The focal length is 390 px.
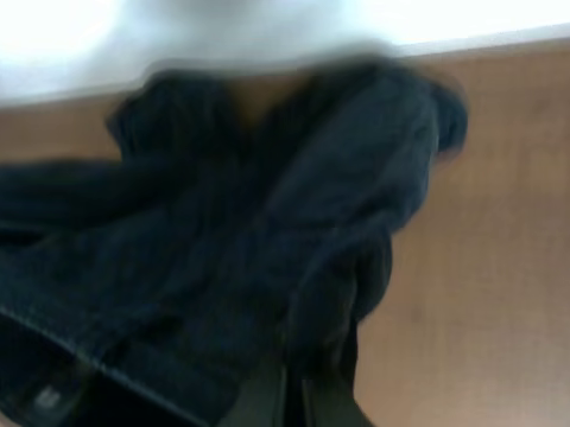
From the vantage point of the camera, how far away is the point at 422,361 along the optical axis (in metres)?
0.35

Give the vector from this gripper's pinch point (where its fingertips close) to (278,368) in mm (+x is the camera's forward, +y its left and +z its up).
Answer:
(-22, 3, 5)

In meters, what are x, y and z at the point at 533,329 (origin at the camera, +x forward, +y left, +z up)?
(0.323, -0.213, -0.099)

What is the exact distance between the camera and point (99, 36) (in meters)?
0.42

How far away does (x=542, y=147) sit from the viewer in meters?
0.34

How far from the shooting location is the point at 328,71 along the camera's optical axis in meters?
0.43

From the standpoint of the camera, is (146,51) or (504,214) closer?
(504,214)

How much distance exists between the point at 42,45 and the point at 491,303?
548mm

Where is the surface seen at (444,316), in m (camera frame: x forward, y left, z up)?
(0.349, -0.147, -0.094)

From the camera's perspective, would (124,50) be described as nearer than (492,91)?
No

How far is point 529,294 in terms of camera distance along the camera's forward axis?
0.33 m

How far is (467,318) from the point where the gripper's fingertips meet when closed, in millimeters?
302

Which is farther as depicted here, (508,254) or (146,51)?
(146,51)

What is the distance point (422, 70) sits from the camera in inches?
15.60

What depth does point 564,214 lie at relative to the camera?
329mm

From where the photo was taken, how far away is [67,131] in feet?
1.88

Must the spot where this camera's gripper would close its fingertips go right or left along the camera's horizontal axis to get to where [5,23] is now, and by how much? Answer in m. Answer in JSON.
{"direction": "left", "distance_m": 0.297}

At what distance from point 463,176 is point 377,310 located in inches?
6.05

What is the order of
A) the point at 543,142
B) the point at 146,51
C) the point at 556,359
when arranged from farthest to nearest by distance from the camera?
the point at 146,51
the point at 543,142
the point at 556,359

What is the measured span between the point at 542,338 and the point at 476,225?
0.11 m

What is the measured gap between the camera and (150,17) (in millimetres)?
379

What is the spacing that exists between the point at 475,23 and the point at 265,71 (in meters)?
0.23

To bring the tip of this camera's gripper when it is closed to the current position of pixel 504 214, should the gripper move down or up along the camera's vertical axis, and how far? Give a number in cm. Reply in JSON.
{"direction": "up", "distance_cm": 3.4}

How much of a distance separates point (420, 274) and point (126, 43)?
15.63 inches

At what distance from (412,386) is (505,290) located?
0.395ft

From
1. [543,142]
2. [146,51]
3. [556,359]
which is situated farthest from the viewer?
[146,51]

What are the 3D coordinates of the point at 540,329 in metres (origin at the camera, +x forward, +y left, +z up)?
(0.321, -0.218, -0.099)
